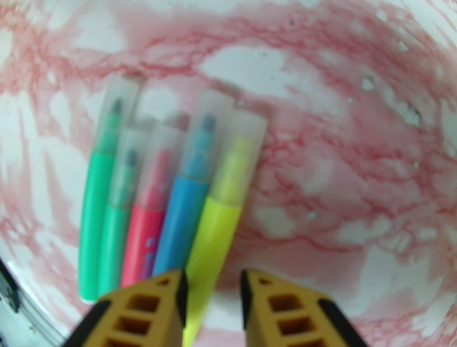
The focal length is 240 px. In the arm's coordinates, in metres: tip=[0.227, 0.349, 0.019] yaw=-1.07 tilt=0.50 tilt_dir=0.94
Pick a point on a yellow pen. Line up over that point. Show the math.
Yellow pen: at (220, 228)
Where the gripper would land: (225, 275)
Error right in the image ≈ 0.000 m
Error up in the image ≈ 0.024 m
Image right, in the arm's axes = (cos(yaw), sin(yaw)) = (cos(-1.07), sin(-1.07)) = (0.480, -0.877)
Image up, in the arm's axes = (-sin(yaw), cos(yaw)) = (0.877, 0.480)
Move = error right × image right + error up × image up = 0.000 × (0.480, -0.877) + 0.024 × (0.877, 0.480) = (0.021, 0.012) m
Target = tip + move = (0.227, 0.349) + (0.021, 0.012) = (0.248, 0.361) m
Length of the move = √(0.021² + 0.012²) = 0.024 m
Lined up before the move (within 0.02 m)? 0.024 ≥ 0.02, so no
